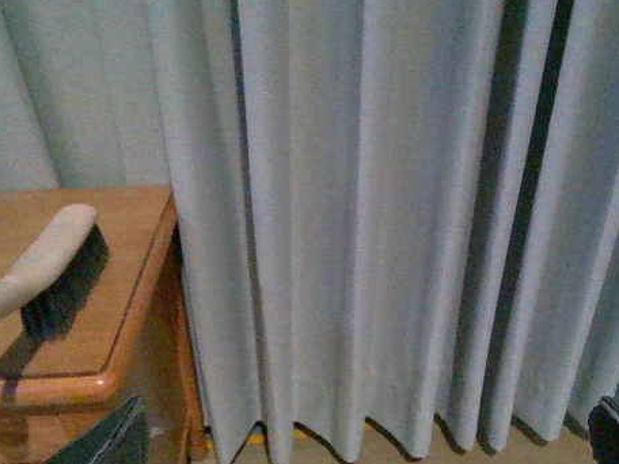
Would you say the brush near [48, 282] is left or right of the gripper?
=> Easy: left.
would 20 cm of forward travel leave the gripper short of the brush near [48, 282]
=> Yes
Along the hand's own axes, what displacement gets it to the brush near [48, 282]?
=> Go 22.3 cm to the left, 13.3 cm down and 29.3 cm forward.
